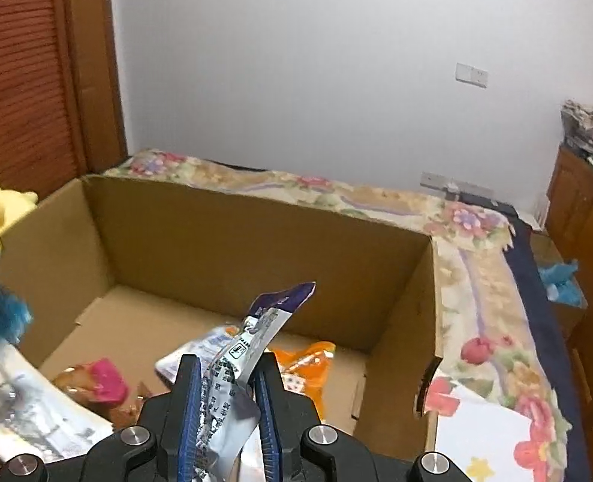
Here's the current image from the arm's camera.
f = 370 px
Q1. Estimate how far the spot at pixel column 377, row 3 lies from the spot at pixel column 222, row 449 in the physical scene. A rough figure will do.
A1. Roughly 1.9 metres.

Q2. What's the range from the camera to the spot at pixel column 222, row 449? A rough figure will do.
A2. Roughly 0.1 metres.

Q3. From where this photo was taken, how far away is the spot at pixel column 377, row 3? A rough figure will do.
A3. Roughly 1.5 metres.

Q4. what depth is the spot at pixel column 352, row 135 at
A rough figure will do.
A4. Roughly 1.9 metres.

